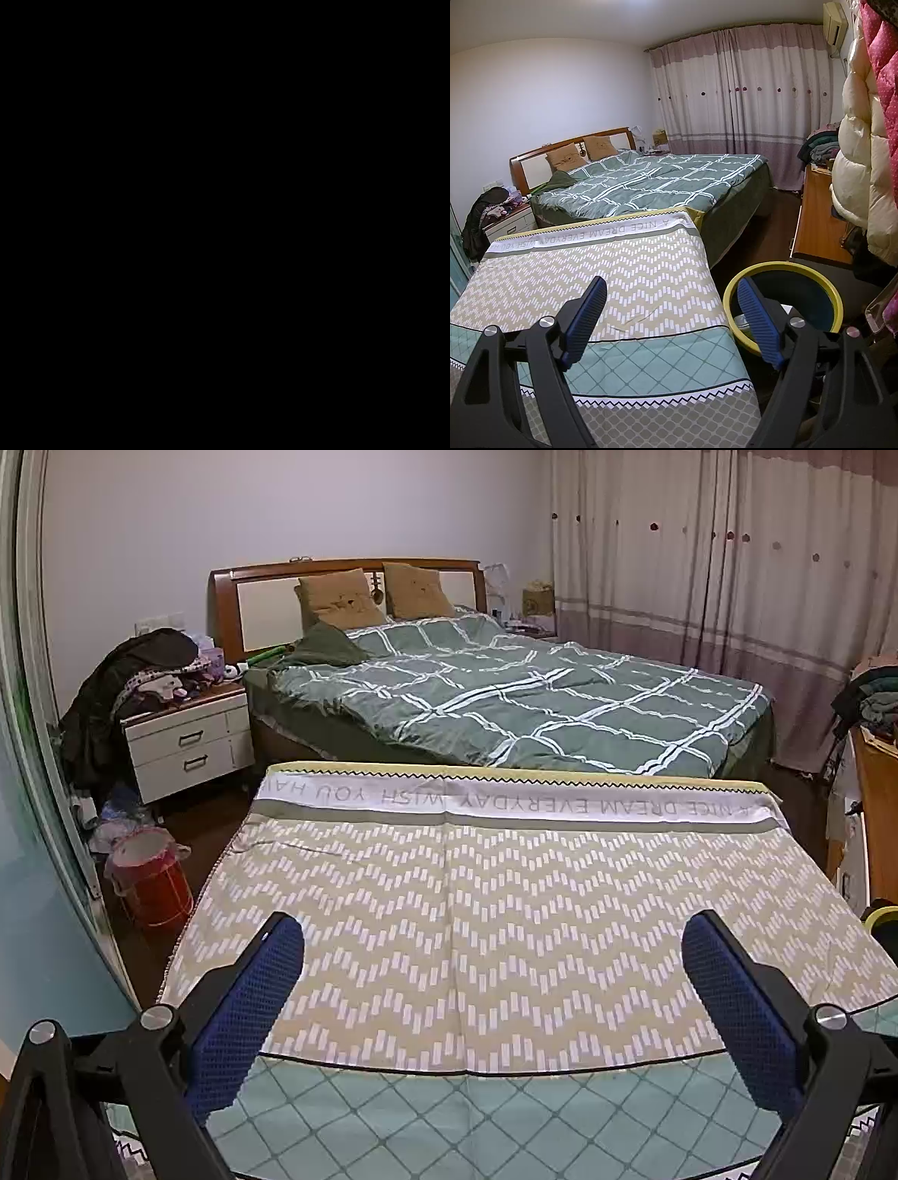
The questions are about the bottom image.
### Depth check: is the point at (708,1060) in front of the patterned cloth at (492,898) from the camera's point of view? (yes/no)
yes

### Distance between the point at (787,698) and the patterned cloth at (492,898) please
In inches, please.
approx. 118.6 in

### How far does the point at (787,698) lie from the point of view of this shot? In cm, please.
approx. 236.1 cm

